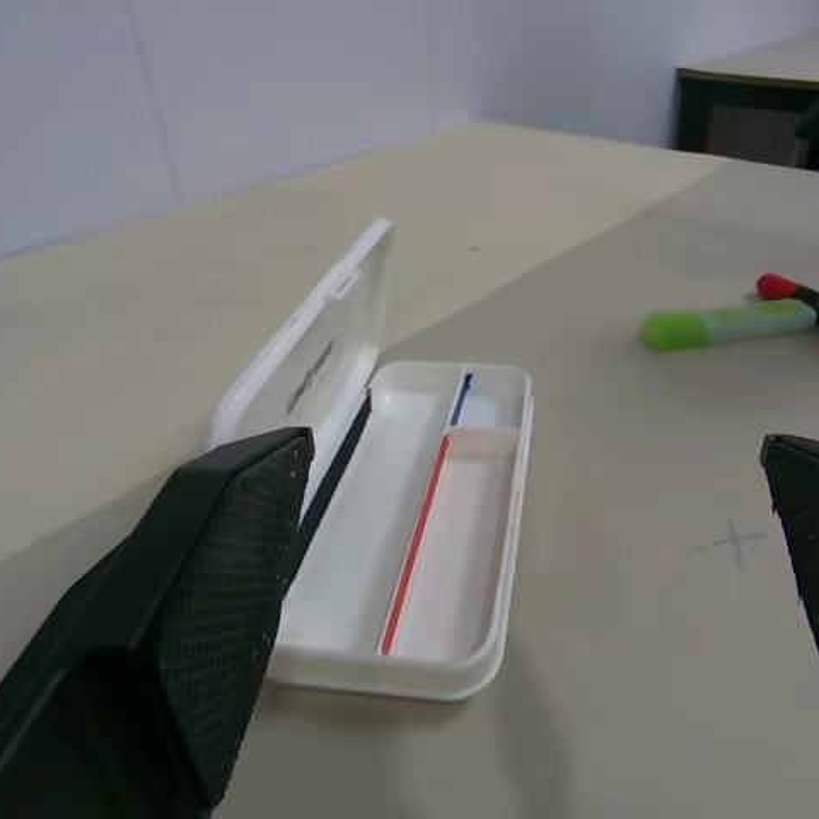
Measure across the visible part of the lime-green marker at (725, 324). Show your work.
True size: about 10.9 cm
Endpoints: (642, 334), (816, 314)
Apparent size = sqrt((816 - 642)^2 + (334 - 314)^2) = 175 px
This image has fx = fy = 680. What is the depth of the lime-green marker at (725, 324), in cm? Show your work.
Depth = focal length * true size / apparent size = 680 * 10.9 / 175 = 42.4 cm
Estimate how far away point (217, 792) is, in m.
0.07
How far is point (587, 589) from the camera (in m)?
0.24
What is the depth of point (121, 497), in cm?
29.4
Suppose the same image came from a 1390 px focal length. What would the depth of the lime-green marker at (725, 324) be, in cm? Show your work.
Depth = focal length * true size / apparent size = 1390 * 10.9 / 175 = 86.6 cm
